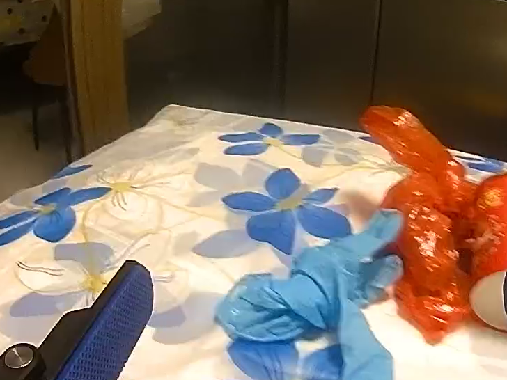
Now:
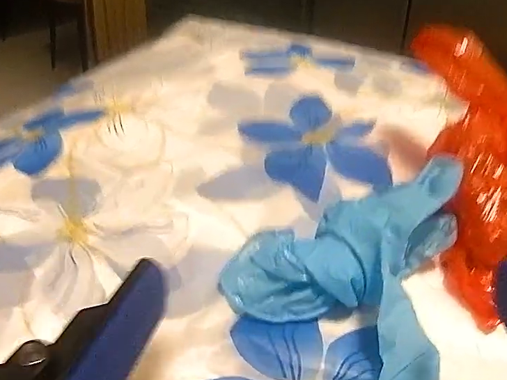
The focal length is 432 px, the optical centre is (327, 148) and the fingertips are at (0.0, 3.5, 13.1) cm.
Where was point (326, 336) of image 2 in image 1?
[302, 351]
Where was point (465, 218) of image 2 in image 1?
[409, 257]
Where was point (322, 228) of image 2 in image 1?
[293, 270]
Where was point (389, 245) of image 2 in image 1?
[344, 277]
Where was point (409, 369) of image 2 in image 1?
[367, 368]
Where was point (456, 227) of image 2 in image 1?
[401, 264]
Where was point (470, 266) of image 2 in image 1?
[416, 294]
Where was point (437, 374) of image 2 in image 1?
[391, 373]
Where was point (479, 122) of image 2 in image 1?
[416, 180]
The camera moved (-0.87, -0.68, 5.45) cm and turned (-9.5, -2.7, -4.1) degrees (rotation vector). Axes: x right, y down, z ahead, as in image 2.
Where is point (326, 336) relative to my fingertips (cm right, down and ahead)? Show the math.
Match in image 1: (302, 351)
Lens distortion: too large to triangulate
Depth ≈ 15.6 cm
Right of the camera ≈ 0.0 cm
Down from the camera ≈ 7.3 cm
From the fingertips = (right, down, depth) − fingertips = (0.0, 7.3, 15.6) − (0.0, 3.5, 13.1) = (0.0, 3.8, 2.5) cm
Between the fingers? no
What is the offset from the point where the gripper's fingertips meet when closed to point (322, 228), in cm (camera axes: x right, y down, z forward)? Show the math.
Match in image 1: (293, 270)
Lens distortion: too large to triangulate
Depth ≈ 17.3 cm
Right of the camera = (x − centre x) × depth ÷ focal length = (322 − 327) × 17.3 ÷ 432 = -0.2 cm
Down from the camera = (y − centre y) × depth ÷ focal length = (228 − 148) × 17.3 ÷ 432 = 3.2 cm
From the fingertips = (right, down, depth) − fingertips = (-0.2, 3.2, 17.3) − (0.0, 3.5, 13.1) = (-0.2, -0.3, 4.2) cm
Between the fingers? no
